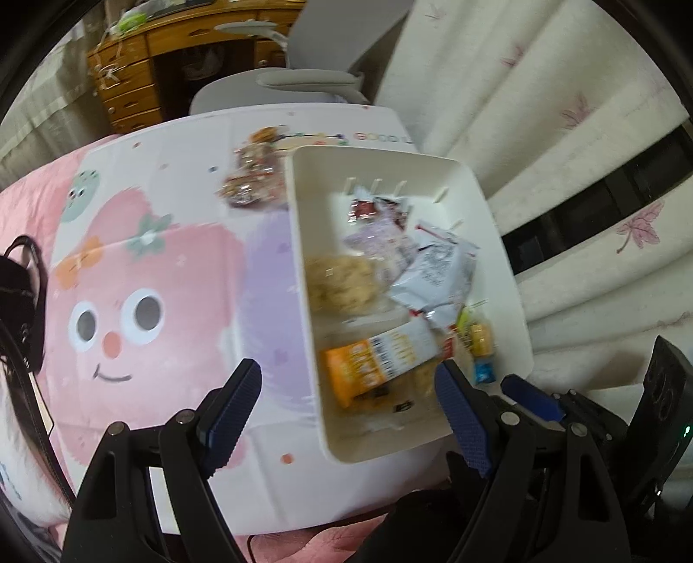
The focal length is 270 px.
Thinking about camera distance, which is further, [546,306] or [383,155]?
[383,155]

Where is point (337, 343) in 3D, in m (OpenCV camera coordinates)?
(-0.008, 0.050, 0.267)

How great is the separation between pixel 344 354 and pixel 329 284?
0.272 ft

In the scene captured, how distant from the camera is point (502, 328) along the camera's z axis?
11.41 inches

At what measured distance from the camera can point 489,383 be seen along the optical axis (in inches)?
11.70

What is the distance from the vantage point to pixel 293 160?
25.8 cm

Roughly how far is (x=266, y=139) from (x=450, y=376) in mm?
403

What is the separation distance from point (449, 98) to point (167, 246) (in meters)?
0.478

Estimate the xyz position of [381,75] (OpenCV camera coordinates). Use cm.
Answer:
(9.4, -56.6, 51.5)

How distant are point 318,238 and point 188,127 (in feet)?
1.095

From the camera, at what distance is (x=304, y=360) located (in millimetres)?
284

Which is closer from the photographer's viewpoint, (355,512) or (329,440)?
(329,440)

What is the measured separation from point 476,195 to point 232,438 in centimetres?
36.3

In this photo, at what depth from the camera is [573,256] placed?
0.658 feet

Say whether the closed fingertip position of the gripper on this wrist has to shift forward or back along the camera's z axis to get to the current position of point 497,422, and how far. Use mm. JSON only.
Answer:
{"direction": "back", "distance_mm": 56}

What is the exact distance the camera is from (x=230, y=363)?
26.5cm

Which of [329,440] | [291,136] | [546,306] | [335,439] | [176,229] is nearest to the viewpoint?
[329,440]

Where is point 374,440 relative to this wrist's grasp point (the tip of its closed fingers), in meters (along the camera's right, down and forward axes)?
(0.027, 0.103, 0.094)

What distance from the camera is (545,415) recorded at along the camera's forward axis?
0.135 m

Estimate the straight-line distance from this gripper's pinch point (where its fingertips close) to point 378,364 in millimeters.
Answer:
109

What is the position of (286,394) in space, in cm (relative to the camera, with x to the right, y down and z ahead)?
(-6.4, 10.8, 26.9)

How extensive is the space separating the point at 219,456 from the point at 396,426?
222 mm

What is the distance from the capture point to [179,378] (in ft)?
0.806

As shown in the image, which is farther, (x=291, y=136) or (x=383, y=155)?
(x=291, y=136)

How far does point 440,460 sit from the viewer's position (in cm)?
28.1

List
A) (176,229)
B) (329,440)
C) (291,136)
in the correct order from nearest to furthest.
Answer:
(329,440) < (176,229) < (291,136)

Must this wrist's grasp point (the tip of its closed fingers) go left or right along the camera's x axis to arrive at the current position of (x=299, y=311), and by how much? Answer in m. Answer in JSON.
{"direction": "left", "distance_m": 0.052}
